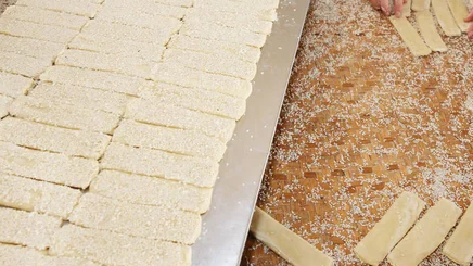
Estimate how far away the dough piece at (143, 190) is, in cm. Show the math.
Endpoints: (92, 181), (210, 201)
Actual size ~ 12.8 cm
Apparent size = sqrt((210 - 92)**2 + (201 - 181)**2) = 120 px
Focal length ~ 510 px
Distance from the camera = focal length * actual size / apparent size = 510 * 12.8 / 120 = 54.4 cm
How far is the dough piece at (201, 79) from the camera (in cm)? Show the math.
Endpoints: (155, 71), (250, 90)
Actual size ~ 12.6 cm
Apparent size = sqrt((250 - 155)**2 + (90 - 71)**2) = 97 px
Distance from the camera = focal length * actual size / apparent size = 510 * 12.6 / 97 = 66.2 cm
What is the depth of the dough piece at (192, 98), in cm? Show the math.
Endpoints: (143, 86), (245, 111)
Actual size ~ 13.1 cm
Apparent size = sqrt((245 - 143)**2 + (111 - 86)**2) = 105 px
Distance from the camera = focal length * actual size / apparent size = 510 * 13.1 / 105 = 63.6 cm
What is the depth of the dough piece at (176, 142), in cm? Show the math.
Endpoints: (115, 130), (225, 150)
Actual size ~ 13.1 cm
Apparent size = sqrt((225 - 115)**2 + (150 - 130)**2) = 112 px
Distance from the camera = focal length * actual size / apparent size = 510 * 13.1 / 112 = 59.7 cm
